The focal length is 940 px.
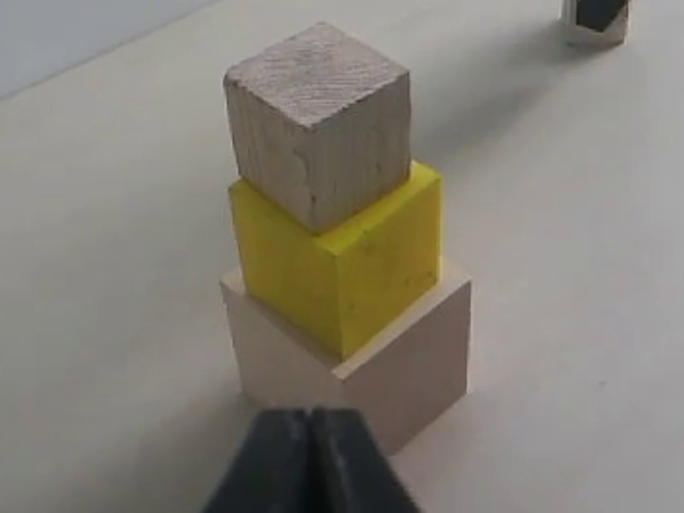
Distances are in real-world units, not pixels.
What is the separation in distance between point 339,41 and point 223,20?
0.424m

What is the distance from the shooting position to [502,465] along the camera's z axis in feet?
1.425

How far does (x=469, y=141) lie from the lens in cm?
61.0

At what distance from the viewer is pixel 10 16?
2.151 ft

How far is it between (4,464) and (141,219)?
177 millimetres

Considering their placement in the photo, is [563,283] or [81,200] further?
[81,200]

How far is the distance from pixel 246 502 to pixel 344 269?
25.8 cm

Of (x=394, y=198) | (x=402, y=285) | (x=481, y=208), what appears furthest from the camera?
(x=481, y=208)

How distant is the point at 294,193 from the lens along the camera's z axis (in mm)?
340

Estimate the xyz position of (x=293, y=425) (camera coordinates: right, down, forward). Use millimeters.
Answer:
(-6, 20, 110)

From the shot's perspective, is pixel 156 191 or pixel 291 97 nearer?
pixel 291 97

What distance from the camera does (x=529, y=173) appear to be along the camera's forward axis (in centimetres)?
58.2

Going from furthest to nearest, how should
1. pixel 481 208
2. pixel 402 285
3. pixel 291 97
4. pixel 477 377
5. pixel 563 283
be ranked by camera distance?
pixel 481 208, pixel 563 283, pixel 477 377, pixel 402 285, pixel 291 97

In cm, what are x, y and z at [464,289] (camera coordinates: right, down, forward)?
(5.3, 1.4, 41.1)

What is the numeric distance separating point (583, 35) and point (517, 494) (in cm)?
38.1

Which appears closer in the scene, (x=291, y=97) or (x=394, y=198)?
(x=291, y=97)

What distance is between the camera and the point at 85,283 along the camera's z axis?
0.538m

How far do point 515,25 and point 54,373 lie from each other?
42.4 cm

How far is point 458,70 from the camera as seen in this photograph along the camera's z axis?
67.1 cm

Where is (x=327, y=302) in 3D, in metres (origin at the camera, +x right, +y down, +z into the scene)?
(-0.006, 0.018, 0.364)

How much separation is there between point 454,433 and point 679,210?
20.4cm

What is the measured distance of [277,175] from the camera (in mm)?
344

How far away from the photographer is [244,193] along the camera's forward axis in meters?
0.369
